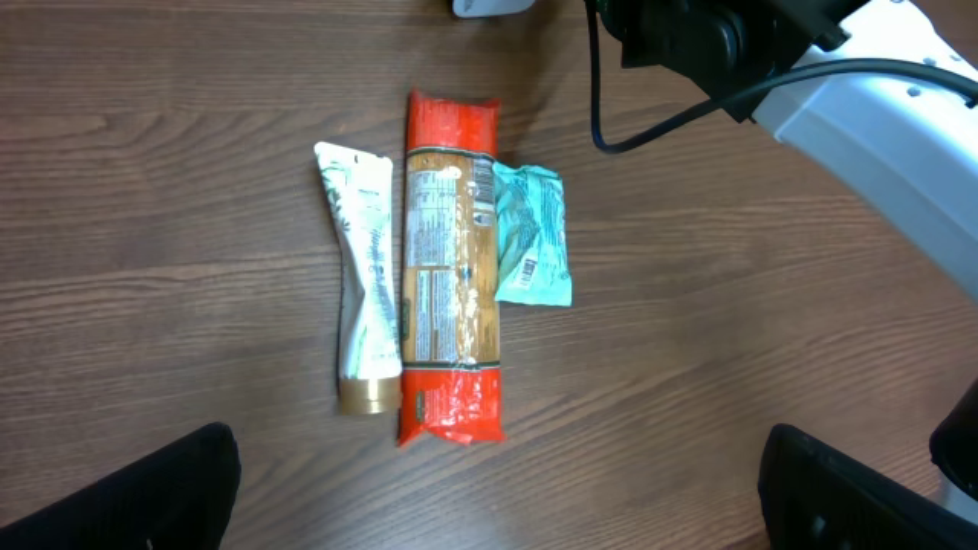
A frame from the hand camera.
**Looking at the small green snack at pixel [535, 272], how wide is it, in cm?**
about 6.0 cm

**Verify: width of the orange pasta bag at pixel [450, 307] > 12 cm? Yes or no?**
no

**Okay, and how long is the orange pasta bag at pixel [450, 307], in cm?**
about 28.5 cm

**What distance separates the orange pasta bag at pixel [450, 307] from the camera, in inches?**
about 15.9 in

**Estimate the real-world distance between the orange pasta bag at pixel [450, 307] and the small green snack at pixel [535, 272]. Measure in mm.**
about 85 mm

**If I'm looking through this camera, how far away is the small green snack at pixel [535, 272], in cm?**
about 43.8 cm

